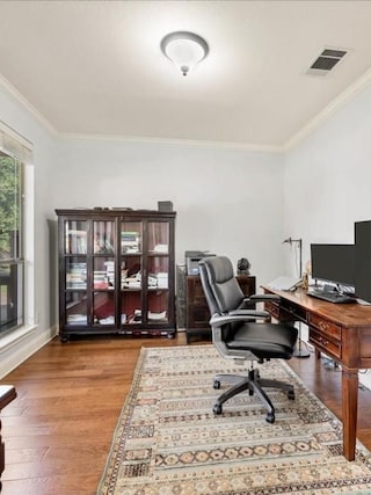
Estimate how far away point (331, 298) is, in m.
2.319
